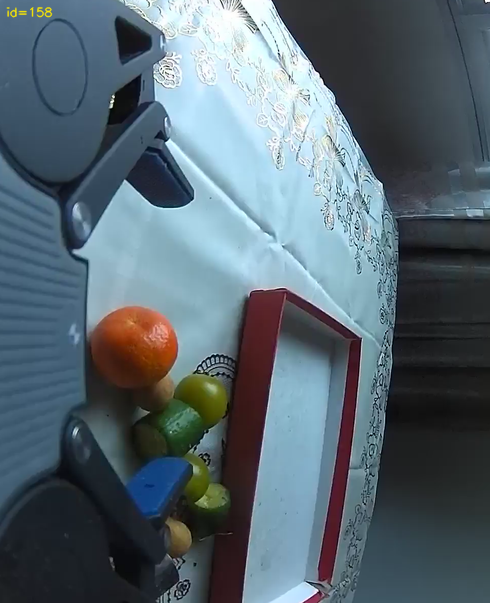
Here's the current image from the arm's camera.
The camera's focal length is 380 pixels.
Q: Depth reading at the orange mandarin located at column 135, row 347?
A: 7.0 inches
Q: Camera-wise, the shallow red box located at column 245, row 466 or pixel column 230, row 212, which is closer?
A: the shallow red box located at column 245, row 466
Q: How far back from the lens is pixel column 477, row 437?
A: 43.0 inches
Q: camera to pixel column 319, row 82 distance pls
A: 17.8 inches
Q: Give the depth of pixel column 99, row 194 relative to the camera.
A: 2.9 inches
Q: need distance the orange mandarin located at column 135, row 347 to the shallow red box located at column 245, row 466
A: 5.3 inches
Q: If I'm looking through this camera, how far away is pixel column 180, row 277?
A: 9.9 inches
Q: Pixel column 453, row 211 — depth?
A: 27.4 inches
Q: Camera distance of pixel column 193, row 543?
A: 9.5 inches
